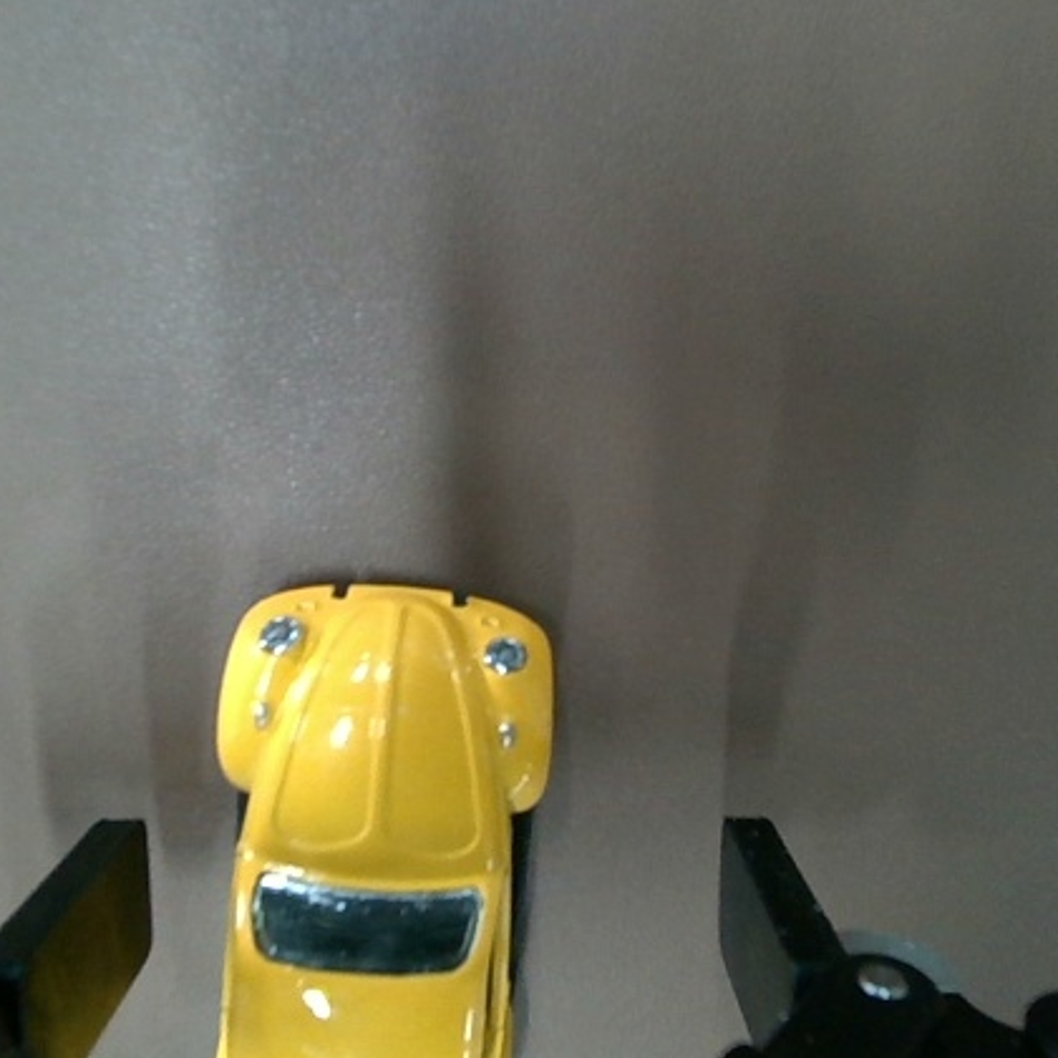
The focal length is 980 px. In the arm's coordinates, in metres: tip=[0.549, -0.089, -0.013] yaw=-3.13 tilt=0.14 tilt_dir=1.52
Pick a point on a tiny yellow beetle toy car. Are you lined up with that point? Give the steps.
Tiny yellow beetle toy car: pixel (379, 824)
Going straight down, the gripper lands at: (437, 838)
Offset right in the picture ≈ -0.005 m
Offset up in the picture ≈ 0.023 m
Picture right, in the arm's axes = (cos(yaw), sin(yaw)) = (cos(-3.13), sin(-3.13)) = (-1.000, -0.012)
Picture up, in the arm's axes = (-sin(yaw), cos(yaw)) = (0.012, -1.000)
Move = offset right · picture right + offset up · picture up = -0.005 · (-1.000, -0.012) + 0.023 · (0.012, -1.000) = (0.005, -0.023) m
Target = tip + move = (0.549, -0.089) + (0.005, -0.023) = (0.554, -0.112) m
Distance to move = √(0.005² + (-0.023)²) = 0.024 m
Lined up (within 0.02 m)? 0.024 ≥ 0.02, so no
